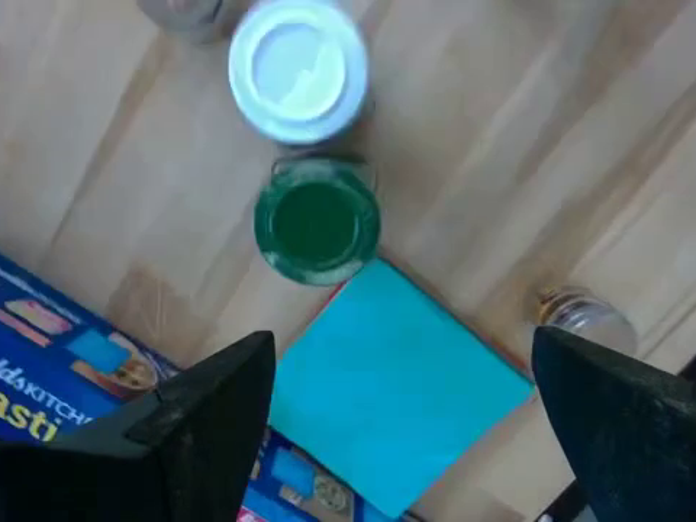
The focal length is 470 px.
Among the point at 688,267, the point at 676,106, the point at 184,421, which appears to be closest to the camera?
the point at 184,421

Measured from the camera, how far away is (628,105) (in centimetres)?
24.6

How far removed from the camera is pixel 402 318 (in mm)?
268

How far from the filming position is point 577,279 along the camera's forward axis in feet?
0.899

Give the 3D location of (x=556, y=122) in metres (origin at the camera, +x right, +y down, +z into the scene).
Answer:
(0.112, -0.075, 0.250)

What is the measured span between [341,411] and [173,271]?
0.434 feet

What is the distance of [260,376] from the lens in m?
0.094

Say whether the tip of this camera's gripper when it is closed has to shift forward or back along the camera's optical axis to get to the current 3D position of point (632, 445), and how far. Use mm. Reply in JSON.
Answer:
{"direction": "back", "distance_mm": 38}

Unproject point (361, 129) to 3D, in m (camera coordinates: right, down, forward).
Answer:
(0.007, -0.071, 0.255)

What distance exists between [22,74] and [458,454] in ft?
1.095

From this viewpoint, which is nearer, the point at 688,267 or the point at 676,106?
the point at 676,106

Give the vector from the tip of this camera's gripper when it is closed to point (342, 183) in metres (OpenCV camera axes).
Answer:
(-0.014, -0.046, 0.051)

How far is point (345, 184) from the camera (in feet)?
0.525

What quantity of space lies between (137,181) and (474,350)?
21.7 centimetres

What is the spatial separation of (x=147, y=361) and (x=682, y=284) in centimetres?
32.4

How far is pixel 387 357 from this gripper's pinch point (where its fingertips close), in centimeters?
17.0

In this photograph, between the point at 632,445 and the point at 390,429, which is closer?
the point at 632,445

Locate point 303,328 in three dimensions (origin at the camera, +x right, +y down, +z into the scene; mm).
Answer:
(-27, 41, 288)

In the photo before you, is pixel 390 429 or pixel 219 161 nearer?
pixel 219 161

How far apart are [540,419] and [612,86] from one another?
205mm

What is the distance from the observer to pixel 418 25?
240 millimetres

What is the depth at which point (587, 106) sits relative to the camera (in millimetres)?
247

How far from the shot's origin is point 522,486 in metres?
0.318

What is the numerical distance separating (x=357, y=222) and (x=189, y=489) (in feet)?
0.359

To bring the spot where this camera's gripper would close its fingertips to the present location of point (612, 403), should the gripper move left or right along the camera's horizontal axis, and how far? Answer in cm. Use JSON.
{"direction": "right", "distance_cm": 3.1}

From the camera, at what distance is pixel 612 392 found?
2.96 inches

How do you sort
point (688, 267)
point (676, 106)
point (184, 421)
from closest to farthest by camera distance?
point (184, 421), point (676, 106), point (688, 267)
